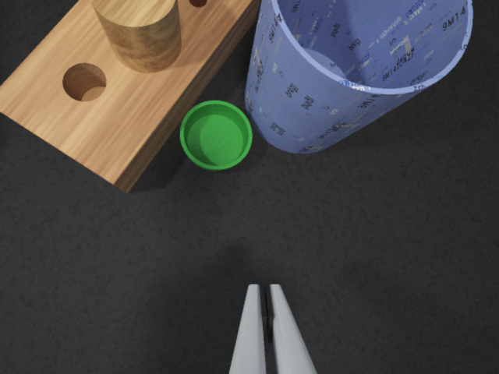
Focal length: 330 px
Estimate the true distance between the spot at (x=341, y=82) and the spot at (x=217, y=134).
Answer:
About 0.128 m.
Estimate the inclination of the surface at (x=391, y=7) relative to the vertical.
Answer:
About 2 deg.
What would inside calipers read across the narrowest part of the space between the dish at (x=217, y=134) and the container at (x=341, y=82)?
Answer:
About 0.007 m.
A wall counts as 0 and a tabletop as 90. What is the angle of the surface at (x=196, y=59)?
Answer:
About 90 deg.
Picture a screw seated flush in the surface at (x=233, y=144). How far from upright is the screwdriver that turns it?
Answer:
About 0 deg.
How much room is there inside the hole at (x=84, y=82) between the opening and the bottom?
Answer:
About 0.034 m.
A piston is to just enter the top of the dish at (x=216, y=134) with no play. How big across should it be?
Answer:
About 0.047 m.
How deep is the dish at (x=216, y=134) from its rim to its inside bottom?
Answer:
About 0.016 m.
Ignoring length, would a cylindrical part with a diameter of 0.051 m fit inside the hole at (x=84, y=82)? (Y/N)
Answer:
N.
